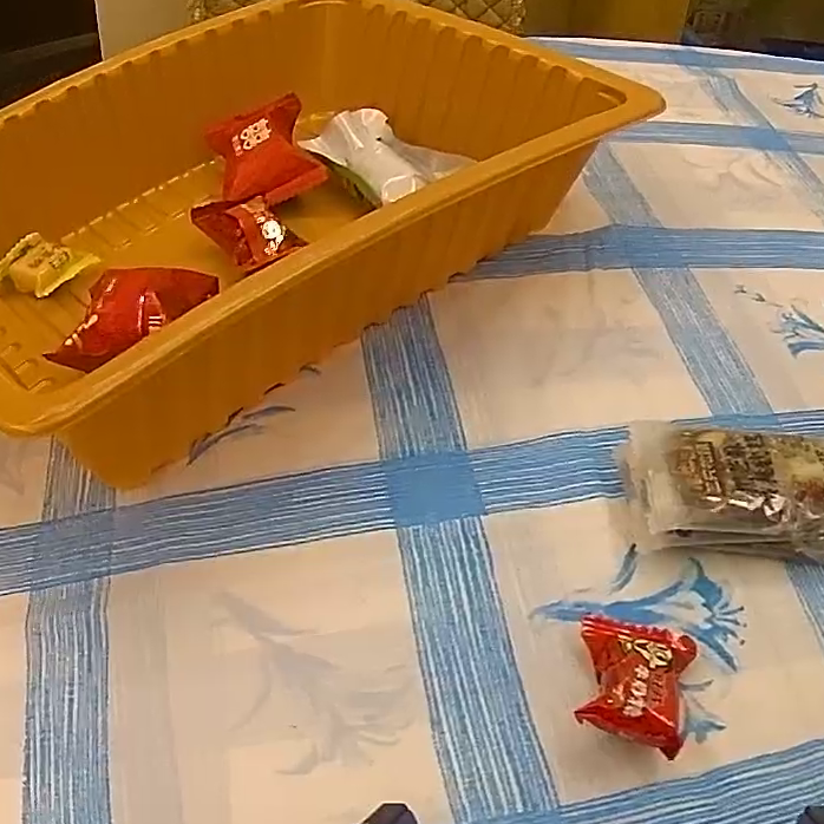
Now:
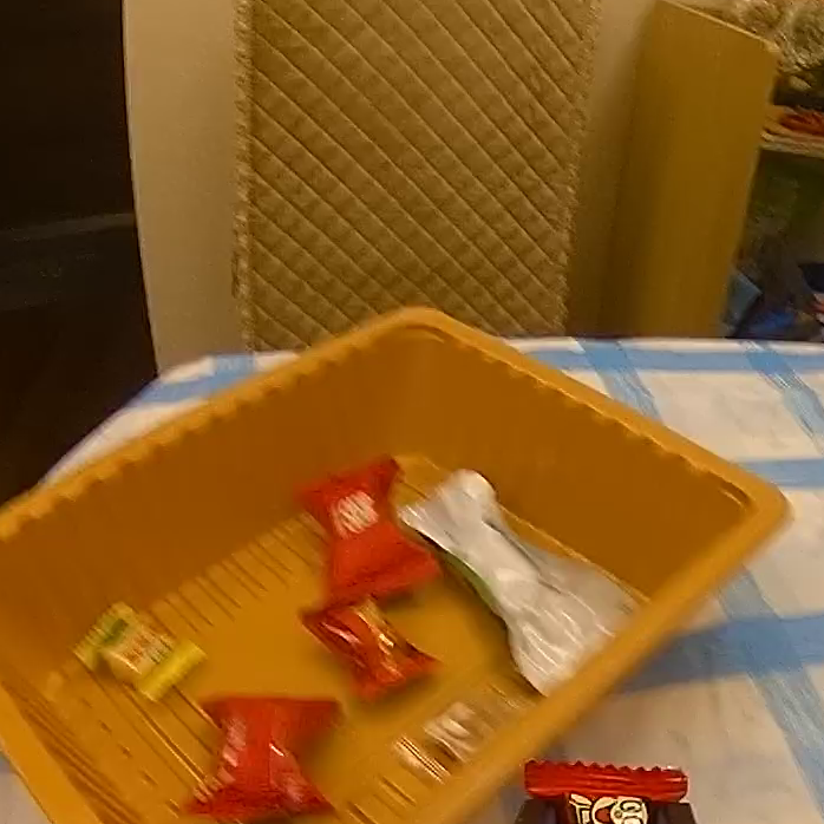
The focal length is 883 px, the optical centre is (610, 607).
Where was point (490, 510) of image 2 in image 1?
[383, 132]
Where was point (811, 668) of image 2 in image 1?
[696, 269]
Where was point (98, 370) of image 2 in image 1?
hidden
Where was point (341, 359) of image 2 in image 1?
[252, 20]
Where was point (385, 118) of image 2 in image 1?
out of view
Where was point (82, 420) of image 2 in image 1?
hidden
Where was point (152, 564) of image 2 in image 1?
[63, 197]
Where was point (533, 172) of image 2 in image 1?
out of view
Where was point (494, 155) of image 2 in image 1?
out of view
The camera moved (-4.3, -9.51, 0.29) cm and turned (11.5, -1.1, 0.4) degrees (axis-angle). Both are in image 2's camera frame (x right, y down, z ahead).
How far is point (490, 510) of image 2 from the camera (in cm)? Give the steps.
Match in image 1: (383, 132)
Lens distortion: too large to triangulate
Estimated depth: about 37.0 cm
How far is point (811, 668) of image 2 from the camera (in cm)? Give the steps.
Match in image 1: (696, 269)
Lens distortion: too large to triangulate
Estimated depth: about 36.8 cm
